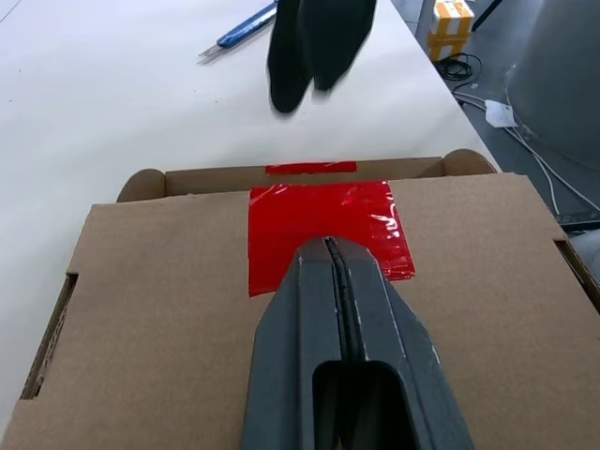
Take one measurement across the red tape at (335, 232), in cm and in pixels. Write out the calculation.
Real size ~ 4.8 cm
Opposite edges: (248, 242), (402, 225)
Apparent size = sqrt((402 - 248)**2 + (242 - 225)**2) = 155 px
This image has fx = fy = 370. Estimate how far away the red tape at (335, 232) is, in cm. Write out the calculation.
Depth = focal length * real size / apparent size = 370 * 4.8 / 155 = 11.5 cm
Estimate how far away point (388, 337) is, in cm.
6.0
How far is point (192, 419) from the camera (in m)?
0.081
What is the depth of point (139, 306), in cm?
9.9
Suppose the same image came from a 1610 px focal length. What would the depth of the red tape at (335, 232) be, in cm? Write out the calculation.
Depth = focal length * real size / apparent size = 1610 * 4.8 / 155 = 49.9 cm
